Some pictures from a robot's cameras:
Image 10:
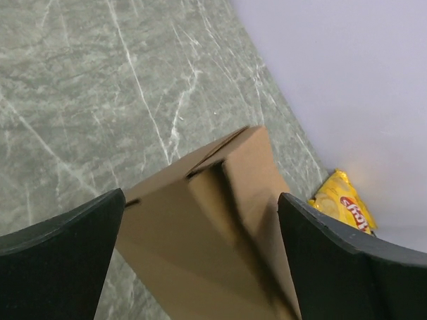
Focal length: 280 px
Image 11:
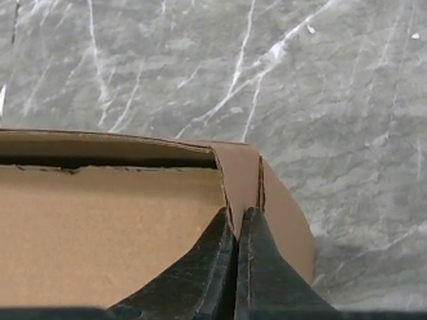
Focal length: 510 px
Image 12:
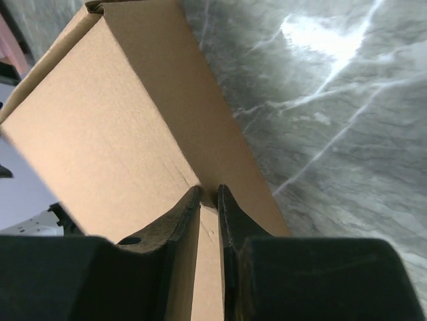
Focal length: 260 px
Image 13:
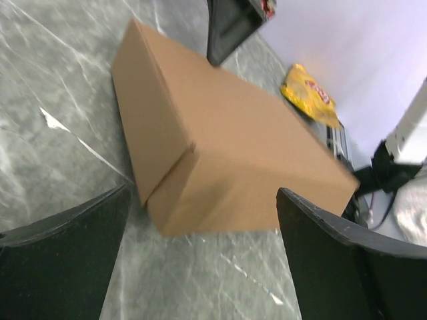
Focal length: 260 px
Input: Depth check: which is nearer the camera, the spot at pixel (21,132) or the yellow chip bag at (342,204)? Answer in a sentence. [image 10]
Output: The nearer one is the spot at pixel (21,132).
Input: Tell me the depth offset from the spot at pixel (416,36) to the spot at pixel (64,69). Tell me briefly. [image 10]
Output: -21.5 centimetres, approximately.
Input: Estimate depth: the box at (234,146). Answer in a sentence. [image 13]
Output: Its depth is about 18.3 centimetres.
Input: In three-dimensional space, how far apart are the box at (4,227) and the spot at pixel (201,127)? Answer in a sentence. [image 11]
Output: It's about 21.6 centimetres.
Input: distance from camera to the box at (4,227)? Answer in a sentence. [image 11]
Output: That's 17.5 centimetres.
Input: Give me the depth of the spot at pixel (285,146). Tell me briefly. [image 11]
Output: Roughly 35.6 centimetres.
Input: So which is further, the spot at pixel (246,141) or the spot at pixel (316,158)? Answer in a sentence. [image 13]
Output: I'd go with the spot at pixel (316,158).
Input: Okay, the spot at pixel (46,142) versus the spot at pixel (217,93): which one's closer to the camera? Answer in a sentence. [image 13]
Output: Pretty sure it's the spot at pixel (46,142).
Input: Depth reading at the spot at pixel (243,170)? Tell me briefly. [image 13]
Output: Somewhere near 18.3 centimetres.
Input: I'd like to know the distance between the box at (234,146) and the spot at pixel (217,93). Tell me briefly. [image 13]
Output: Best guess: 8.5 centimetres.
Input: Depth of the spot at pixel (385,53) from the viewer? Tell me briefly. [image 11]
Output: Roughly 35.8 centimetres.
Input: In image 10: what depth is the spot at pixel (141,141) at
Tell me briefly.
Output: 34.0 centimetres or so.
